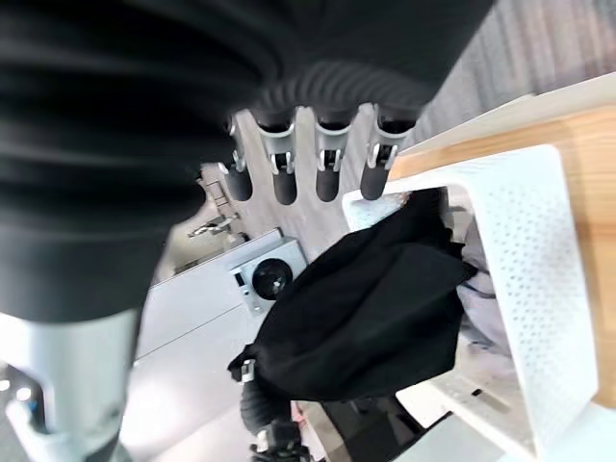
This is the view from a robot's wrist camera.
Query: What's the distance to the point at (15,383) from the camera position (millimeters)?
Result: ~88 mm.
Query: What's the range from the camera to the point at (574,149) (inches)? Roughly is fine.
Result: ~13 in.
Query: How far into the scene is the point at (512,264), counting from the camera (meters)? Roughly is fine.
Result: ~0.33 m.
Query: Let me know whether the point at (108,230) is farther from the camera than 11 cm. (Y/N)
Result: N.
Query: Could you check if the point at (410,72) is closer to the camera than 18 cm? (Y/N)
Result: Y.
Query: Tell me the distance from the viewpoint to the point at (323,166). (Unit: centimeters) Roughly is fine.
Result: ~19 cm.
